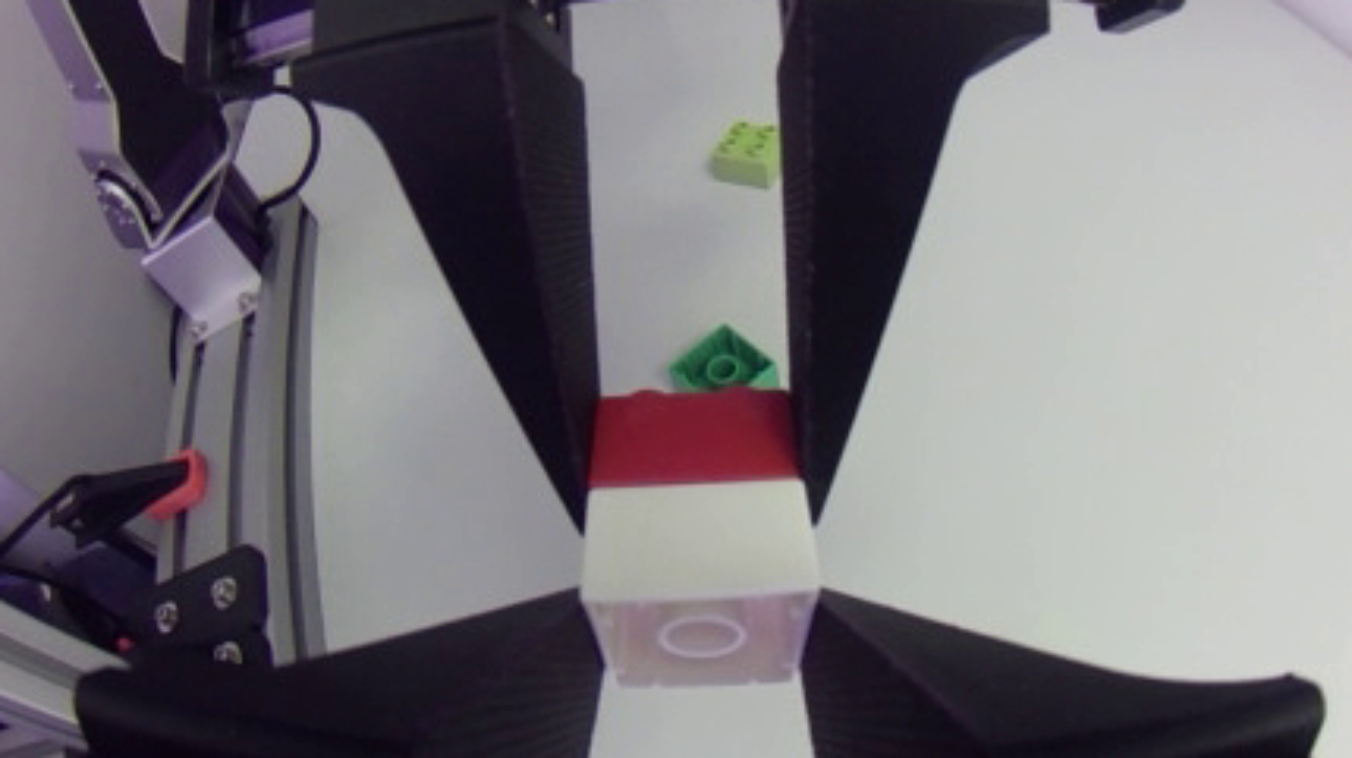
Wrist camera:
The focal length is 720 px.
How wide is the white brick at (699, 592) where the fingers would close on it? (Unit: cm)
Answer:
I'd estimate 3cm.
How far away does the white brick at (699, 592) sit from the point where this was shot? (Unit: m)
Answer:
Depth: 0.10m.
